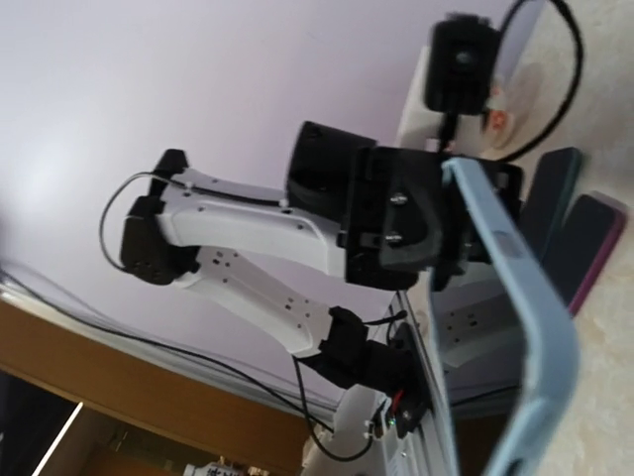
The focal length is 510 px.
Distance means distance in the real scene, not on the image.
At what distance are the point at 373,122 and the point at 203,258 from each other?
385 millimetres

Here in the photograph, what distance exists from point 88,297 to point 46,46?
0.455m

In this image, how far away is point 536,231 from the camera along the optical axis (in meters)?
0.468

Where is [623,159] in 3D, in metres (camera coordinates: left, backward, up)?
(-0.261, -0.381, 0.066)

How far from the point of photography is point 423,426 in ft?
1.844

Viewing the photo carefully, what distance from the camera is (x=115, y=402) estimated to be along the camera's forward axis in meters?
1.678

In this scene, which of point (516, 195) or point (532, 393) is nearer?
point (532, 393)

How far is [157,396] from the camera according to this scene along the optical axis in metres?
1.734

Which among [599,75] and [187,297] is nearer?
[599,75]

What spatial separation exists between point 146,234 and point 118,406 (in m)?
1.462

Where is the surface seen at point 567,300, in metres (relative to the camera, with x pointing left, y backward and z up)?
(-0.204, -0.378, -0.050)

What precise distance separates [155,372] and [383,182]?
5.546ft

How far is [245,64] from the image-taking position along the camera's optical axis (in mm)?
754

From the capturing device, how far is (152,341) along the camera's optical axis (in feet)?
2.908

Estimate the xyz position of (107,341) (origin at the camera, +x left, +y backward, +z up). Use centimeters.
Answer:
(37.6, -88.1, -19.0)

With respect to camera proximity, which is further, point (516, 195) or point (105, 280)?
point (105, 280)

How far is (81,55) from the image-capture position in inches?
29.68

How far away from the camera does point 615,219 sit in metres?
0.351

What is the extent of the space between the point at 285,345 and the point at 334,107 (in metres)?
0.378

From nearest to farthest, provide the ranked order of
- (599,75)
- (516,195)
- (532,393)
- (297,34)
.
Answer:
(532,393), (516,195), (599,75), (297,34)

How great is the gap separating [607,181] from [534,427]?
0.368 m

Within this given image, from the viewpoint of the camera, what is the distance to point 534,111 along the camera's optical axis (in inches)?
23.20

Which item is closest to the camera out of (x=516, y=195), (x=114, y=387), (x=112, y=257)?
(x=516, y=195)
